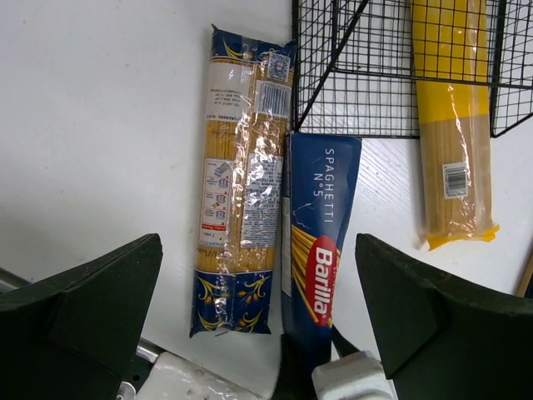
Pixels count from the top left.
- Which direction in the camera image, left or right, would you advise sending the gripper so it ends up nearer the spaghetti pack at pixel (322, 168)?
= right
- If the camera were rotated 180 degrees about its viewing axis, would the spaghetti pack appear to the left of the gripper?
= yes
